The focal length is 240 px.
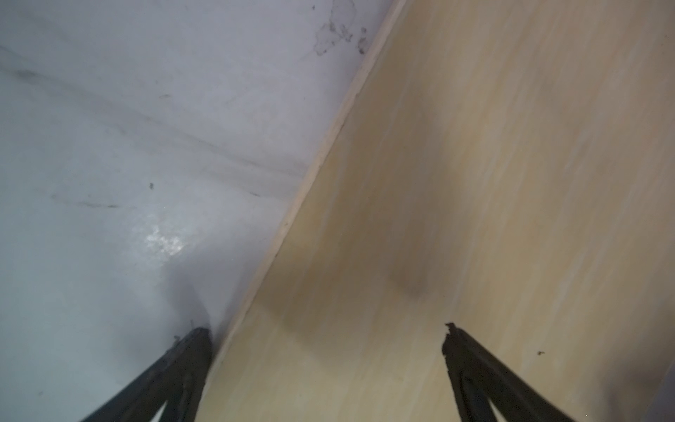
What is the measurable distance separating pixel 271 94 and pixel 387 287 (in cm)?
8.8

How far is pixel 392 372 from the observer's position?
11.6cm

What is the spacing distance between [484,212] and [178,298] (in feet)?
0.445

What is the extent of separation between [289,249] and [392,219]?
0.045 meters

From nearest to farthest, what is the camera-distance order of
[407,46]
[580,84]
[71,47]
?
[71,47]
[407,46]
[580,84]

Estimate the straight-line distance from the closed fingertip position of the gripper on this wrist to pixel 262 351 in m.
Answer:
0.030

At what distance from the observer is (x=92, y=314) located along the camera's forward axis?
8.1cm

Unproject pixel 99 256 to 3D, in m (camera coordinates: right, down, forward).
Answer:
(-0.078, 0.015, 0.079)

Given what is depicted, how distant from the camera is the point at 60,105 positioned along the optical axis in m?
0.070

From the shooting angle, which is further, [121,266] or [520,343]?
[520,343]

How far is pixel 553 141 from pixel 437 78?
72 mm

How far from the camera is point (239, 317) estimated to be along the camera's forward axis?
93mm

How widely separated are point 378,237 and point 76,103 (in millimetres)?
110

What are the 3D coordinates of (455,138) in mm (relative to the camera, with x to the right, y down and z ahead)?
(54, -28, 103)

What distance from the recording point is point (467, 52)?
98mm

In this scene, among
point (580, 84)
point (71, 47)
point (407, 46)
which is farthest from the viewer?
point (580, 84)

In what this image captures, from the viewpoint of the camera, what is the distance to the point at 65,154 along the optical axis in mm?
73

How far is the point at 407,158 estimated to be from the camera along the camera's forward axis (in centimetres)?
9.9

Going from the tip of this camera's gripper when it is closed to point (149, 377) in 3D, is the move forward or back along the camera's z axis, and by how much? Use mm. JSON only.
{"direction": "back", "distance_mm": 28}

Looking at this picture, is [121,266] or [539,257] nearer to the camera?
[121,266]

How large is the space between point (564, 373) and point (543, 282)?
0.069 meters

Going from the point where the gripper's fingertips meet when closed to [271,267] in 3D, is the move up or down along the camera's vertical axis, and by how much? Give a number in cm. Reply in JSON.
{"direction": "up", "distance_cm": 2.9}

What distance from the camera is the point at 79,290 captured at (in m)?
0.079

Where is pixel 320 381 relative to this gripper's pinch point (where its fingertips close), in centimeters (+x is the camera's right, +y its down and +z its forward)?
(-0.6, 2.3, 1.2)

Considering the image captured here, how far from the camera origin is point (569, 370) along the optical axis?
15.0 cm

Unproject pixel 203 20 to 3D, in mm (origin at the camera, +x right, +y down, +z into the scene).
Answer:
(-41, -56, 76)
